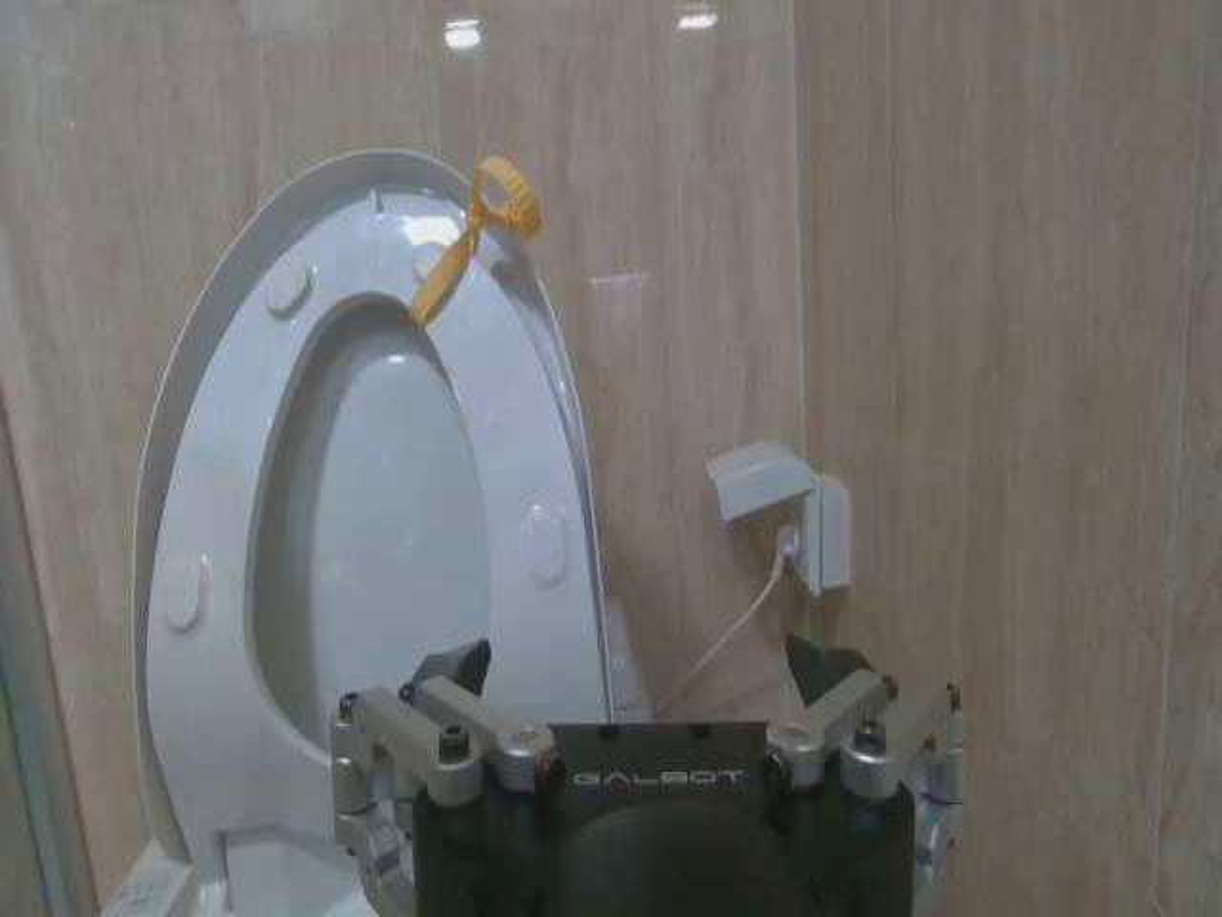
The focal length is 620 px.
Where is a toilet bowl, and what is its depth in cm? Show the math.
Position in the image: (363, 501)
Endpoints: (136, 548), (592, 516)
Size in the image = sqrt((592 - 136)^2 + (548 - 516)^2) = 457 px
True size: about 39.4 cm
Depth = focal length * true size / size in the image = 620 * 39.4 / 457 = 53.5 cm
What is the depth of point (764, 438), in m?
0.816
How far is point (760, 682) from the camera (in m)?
0.818
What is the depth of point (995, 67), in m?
0.413
